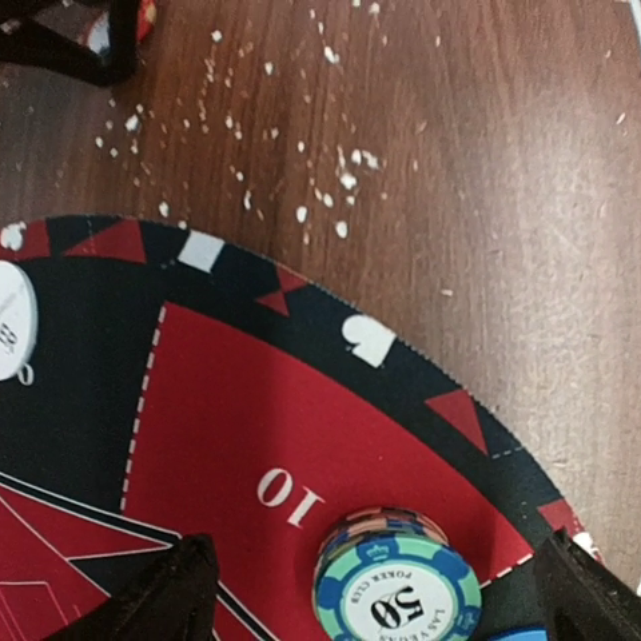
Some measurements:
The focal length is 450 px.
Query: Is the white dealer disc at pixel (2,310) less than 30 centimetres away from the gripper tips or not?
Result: Yes.
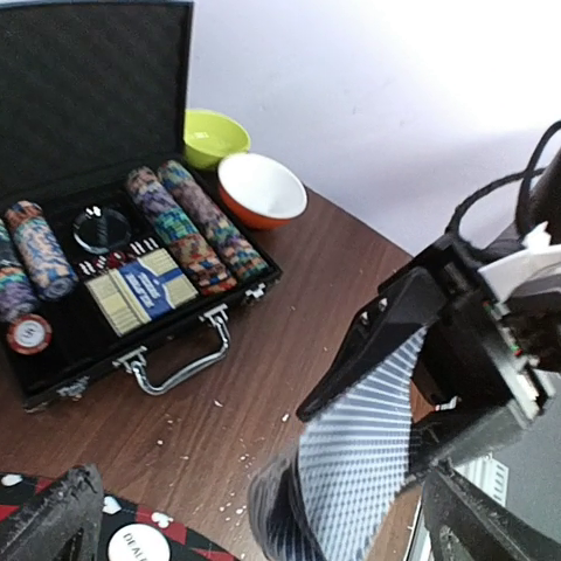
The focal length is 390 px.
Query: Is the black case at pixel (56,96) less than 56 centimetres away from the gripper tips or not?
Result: Yes.
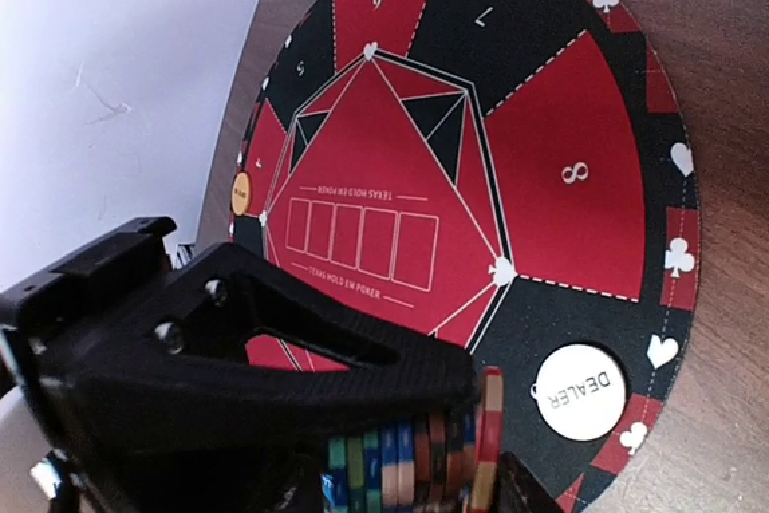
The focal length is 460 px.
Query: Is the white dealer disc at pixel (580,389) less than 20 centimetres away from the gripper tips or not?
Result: Yes.
